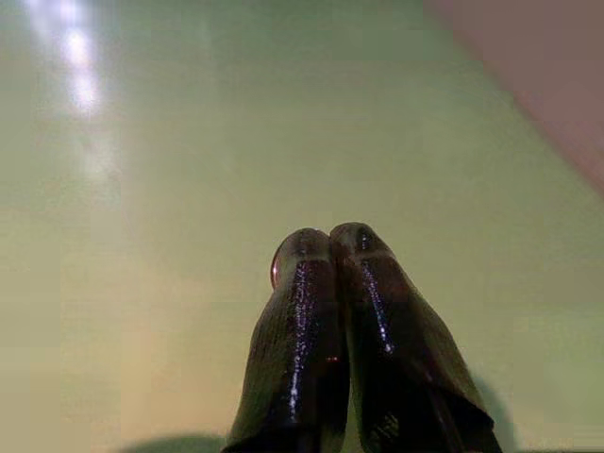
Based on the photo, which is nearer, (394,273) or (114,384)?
(394,273)

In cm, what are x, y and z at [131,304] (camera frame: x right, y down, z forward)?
(-5.3, 2.4, 11.7)

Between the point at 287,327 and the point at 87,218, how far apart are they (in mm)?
110

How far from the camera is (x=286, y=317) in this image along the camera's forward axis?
65 mm

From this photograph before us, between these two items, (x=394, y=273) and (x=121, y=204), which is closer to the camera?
(x=394, y=273)

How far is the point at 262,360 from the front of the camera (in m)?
0.062

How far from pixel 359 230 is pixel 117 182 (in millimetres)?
111

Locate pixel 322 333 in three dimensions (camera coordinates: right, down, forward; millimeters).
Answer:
(3, 18, 63)

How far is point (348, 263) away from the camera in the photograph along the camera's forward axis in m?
0.078

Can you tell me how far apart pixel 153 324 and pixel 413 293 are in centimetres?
7.9

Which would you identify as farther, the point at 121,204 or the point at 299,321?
the point at 121,204

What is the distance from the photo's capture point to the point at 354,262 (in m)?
0.077

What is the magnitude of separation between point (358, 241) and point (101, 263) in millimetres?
91

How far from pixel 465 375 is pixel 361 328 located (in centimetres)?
1.8

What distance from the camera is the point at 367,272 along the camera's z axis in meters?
0.073

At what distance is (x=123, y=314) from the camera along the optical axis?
11.4 cm

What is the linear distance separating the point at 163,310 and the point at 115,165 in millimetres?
77

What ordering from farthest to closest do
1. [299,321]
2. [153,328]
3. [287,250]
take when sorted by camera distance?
1. [153,328]
2. [287,250]
3. [299,321]

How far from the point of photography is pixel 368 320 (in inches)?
2.59

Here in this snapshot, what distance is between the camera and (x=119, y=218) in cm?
14.1

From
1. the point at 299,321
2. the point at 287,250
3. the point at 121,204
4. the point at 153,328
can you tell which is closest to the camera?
the point at 299,321

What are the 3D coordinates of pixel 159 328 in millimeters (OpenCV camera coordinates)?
(-42, 30, 111)

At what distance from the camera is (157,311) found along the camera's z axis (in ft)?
0.377
